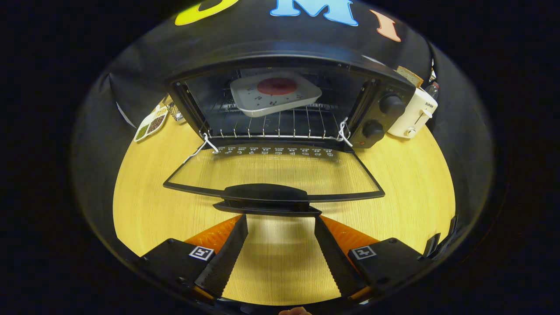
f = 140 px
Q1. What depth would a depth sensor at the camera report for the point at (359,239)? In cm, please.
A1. 8.2

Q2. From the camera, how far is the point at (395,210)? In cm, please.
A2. 15.2

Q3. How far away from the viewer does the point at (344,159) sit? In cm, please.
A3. 21.2

